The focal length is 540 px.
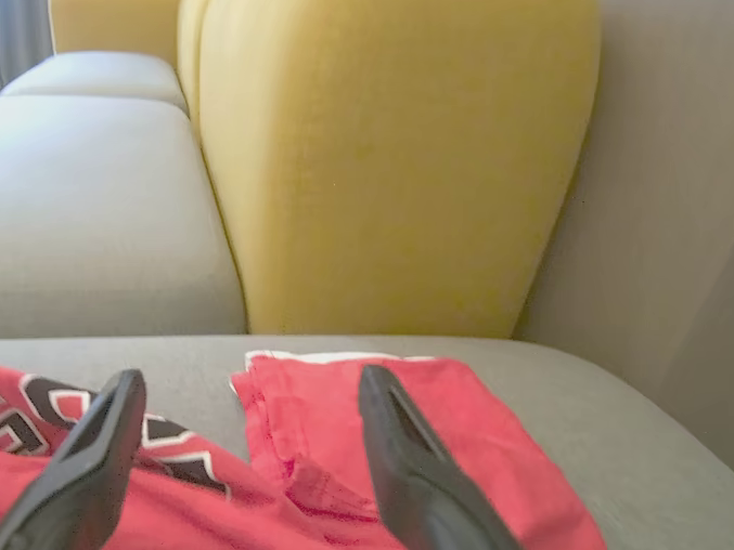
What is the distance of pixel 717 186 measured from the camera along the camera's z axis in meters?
0.491

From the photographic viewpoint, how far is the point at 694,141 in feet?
1.669

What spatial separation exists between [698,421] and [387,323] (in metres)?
0.306

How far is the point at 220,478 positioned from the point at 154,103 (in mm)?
1397

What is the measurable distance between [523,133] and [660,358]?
23.6 cm

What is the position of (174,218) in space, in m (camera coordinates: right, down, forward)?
(-0.257, -0.079, 0.698)

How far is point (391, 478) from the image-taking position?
0.274 feet

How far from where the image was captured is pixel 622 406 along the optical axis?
17.47 inches

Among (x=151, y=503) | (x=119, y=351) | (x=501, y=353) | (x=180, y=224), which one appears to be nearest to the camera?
(x=151, y=503)

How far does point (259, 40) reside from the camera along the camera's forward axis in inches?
24.00

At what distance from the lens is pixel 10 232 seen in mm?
556

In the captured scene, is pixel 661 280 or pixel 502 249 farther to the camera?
pixel 502 249

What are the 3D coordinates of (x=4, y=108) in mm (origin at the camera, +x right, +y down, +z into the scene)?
(-824, -395, 1129)

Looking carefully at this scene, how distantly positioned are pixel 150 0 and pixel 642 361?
2632 millimetres

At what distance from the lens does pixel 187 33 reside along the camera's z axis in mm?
1766

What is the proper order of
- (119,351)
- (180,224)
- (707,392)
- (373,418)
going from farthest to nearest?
(180,224) > (707,392) > (119,351) > (373,418)

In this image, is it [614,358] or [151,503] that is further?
[614,358]

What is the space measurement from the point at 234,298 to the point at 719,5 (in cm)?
50.1

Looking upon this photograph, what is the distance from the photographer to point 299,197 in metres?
0.523

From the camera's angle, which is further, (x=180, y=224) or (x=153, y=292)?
(x=180, y=224)

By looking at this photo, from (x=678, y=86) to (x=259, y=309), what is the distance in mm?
428

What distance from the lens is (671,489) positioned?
349 mm

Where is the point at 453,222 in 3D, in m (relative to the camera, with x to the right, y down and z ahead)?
(0.082, -0.050, 0.571)
